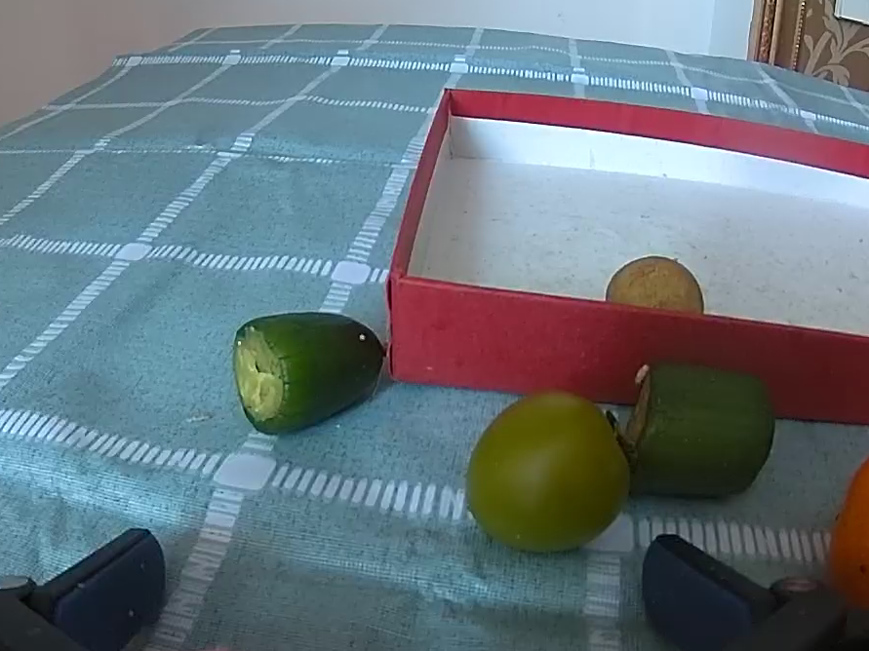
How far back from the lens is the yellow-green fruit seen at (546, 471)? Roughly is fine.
Roughly 144 mm.

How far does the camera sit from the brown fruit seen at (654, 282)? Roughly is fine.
Roughly 203 mm.

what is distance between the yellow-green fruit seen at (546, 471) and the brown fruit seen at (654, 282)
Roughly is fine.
Roughly 87 mm.

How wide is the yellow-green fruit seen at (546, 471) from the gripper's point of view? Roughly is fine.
Roughly 34 mm.

